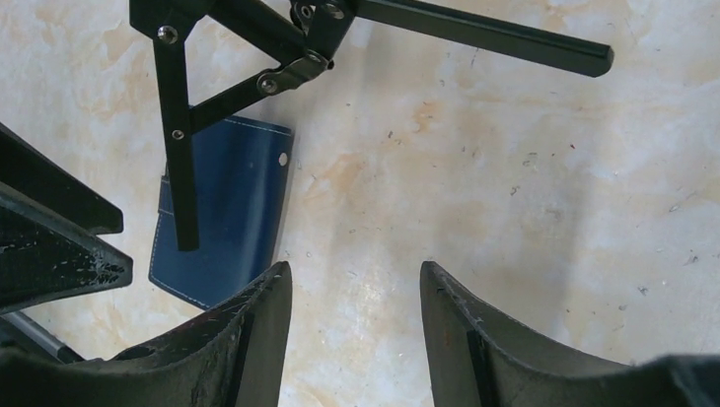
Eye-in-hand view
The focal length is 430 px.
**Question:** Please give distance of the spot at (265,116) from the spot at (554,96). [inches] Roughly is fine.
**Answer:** 6 in.

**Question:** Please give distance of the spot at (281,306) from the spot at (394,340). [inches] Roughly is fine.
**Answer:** 3 in.

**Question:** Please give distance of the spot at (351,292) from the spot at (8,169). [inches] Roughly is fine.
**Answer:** 6 in.

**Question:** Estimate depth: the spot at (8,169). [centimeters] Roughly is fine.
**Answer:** 19 cm.

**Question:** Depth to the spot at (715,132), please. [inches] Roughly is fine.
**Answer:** 5 in.

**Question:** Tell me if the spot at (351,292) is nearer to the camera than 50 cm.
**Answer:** Yes.

